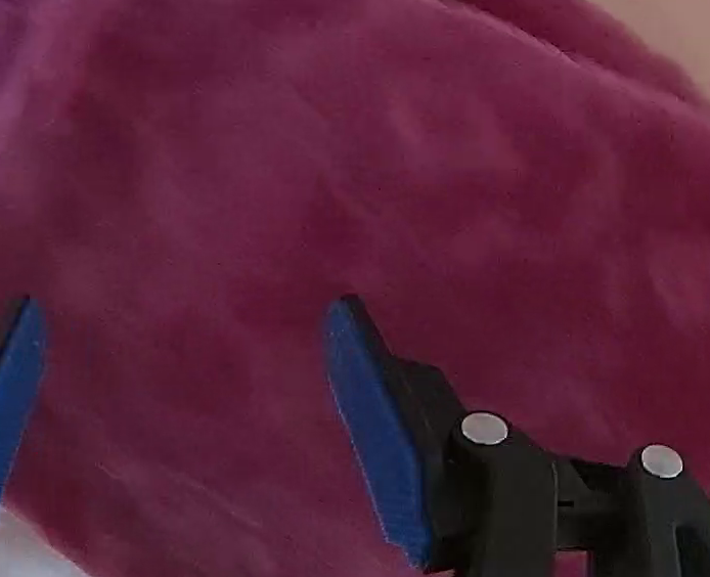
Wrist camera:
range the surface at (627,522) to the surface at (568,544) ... 0.9cm
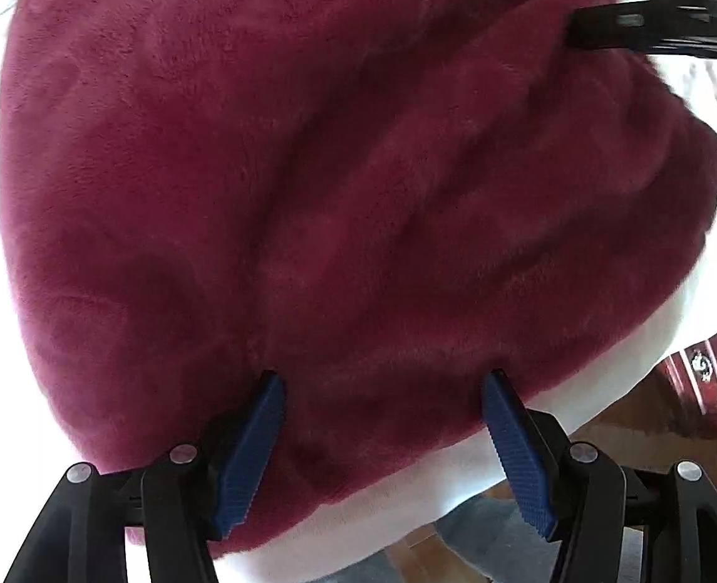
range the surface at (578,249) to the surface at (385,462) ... 9.9cm
